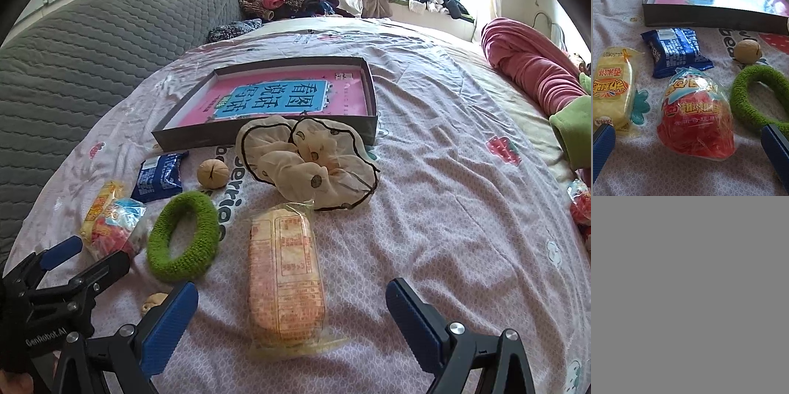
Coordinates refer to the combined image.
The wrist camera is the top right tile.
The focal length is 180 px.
Input: Tell me how wide the red snack bag at pixel column 697, row 119 is. [cm] Roughly is fine. Don't use digits.
Output: five centimetres
Input: I'd like the distance from the camera to the red snack bag at pixel column 697, row 119. [cm] Roughly is fine. Don't use digits.
Output: ten centimetres
